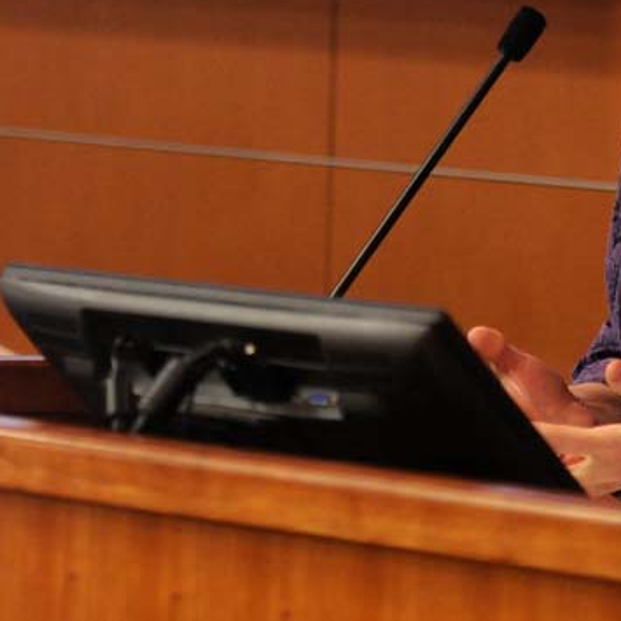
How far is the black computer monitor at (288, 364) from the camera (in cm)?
304.1
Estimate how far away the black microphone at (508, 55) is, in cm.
366.0
